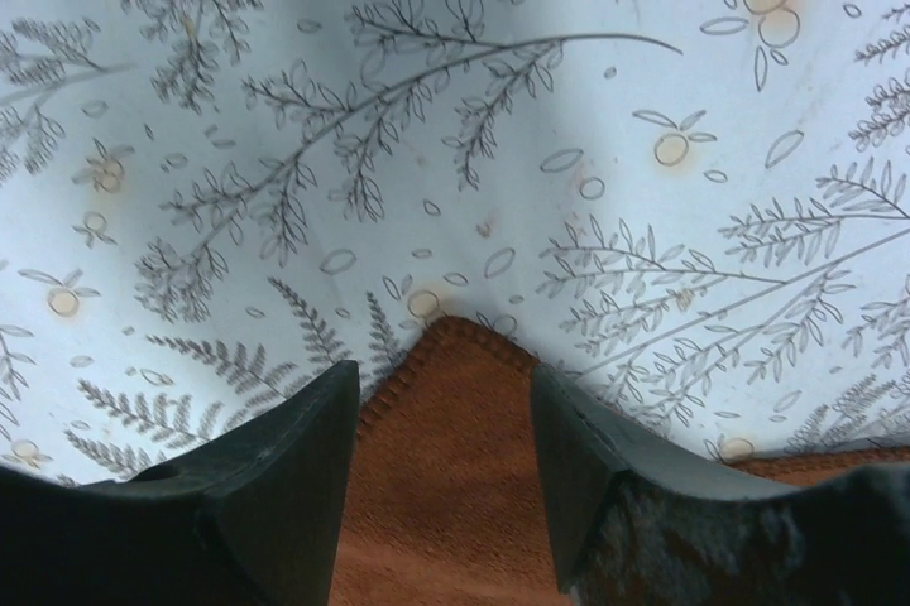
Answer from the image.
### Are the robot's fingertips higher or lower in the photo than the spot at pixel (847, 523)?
higher

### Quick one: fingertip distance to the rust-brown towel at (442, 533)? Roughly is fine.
6 cm

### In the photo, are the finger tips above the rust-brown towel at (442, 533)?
yes

